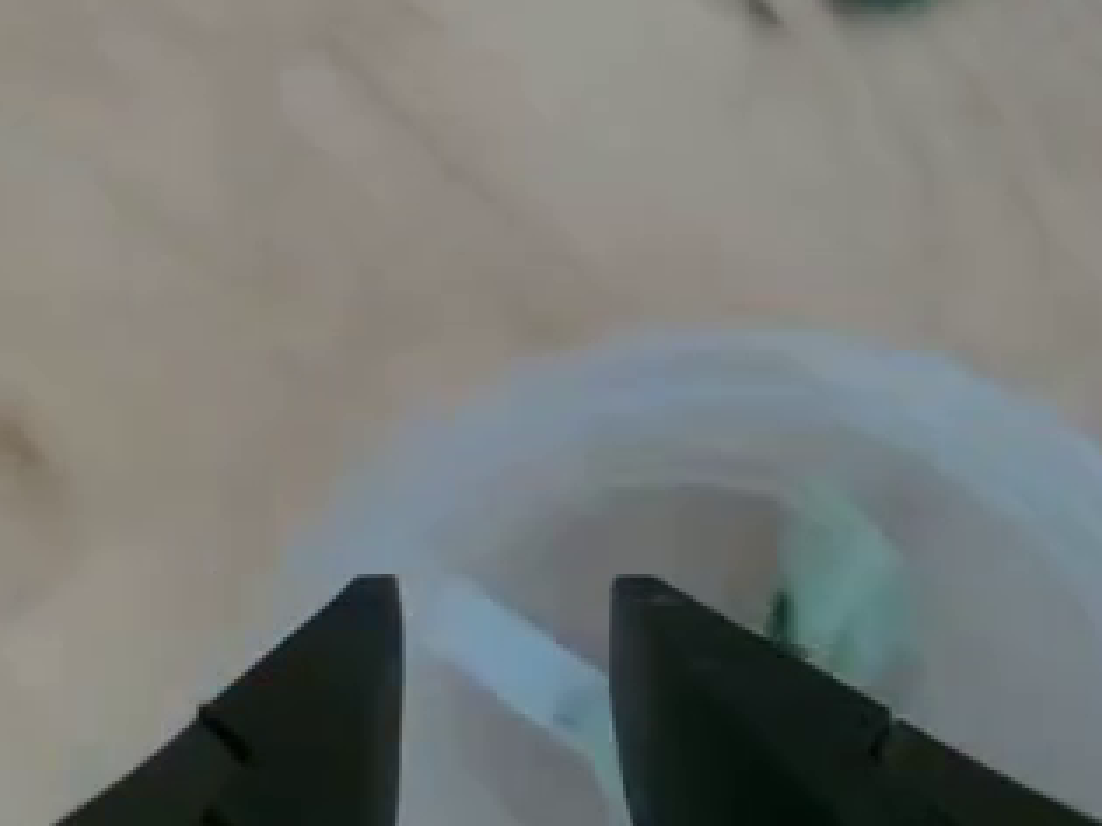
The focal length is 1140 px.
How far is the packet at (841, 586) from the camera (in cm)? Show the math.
Actual size ≈ 1.7 cm
Edges: (780, 575), (901, 597)
Size in pixels = √((901 − 780)² + (597 − 575)²) = 123 px
Distance = focal length × actual size / size in pixels = 1140 × 1.7 / 123 = 15.8 cm
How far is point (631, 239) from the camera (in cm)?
16.3
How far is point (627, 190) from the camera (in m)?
0.163
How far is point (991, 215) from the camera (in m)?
0.152
